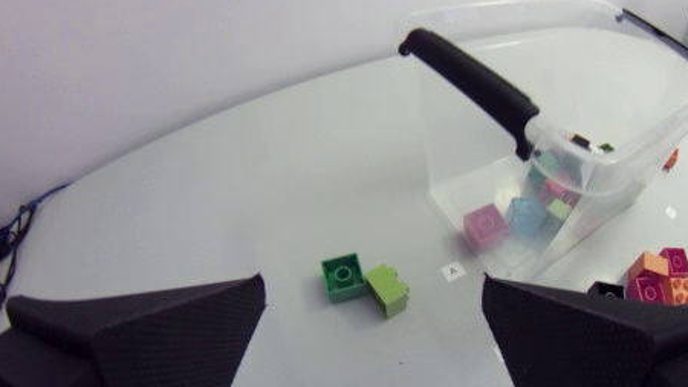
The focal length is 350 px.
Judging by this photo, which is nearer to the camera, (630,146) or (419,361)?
(630,146)

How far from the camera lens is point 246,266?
1.044 ft

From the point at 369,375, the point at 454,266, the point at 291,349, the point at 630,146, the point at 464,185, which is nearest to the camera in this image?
the point at 630,146

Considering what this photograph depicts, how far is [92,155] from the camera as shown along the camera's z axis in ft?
1.516

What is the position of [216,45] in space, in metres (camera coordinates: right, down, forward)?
(-0.187, -0.212, 0.444)

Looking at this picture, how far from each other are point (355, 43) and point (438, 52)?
382 millimetres

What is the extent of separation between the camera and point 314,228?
13.30 inches

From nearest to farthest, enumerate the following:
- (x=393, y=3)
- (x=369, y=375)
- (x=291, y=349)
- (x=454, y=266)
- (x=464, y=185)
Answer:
(x=369, y=375)
(x=291, y=349)
(x=454, y=266)
(x=464, y=185)
(x=393, y=3)

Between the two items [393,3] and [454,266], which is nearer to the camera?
[454,266]

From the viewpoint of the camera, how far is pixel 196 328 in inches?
2.65

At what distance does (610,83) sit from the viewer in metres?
0.300

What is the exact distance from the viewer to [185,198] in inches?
15.46

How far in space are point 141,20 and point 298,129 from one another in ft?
0.907

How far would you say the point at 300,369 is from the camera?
0.816 feet

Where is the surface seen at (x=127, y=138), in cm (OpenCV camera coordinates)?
(-34.9, -8.8, 47.5)

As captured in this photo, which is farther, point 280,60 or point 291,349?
point 280,60

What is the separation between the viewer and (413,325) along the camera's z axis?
26.0 cm

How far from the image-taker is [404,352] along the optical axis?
247mm

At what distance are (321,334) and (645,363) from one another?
258 mm

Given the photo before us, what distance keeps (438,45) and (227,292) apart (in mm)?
172

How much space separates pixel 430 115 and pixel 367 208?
0.113 meters

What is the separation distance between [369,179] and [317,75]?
256mm

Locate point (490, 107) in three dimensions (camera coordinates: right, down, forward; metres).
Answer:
(0.070, -0.042, 0.153)
